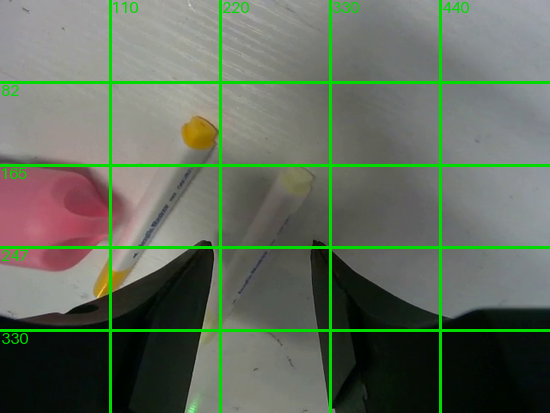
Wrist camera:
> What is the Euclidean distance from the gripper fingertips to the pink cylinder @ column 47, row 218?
approximately 8.3 cm
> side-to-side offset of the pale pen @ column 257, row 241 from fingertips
left: 0.2 cm
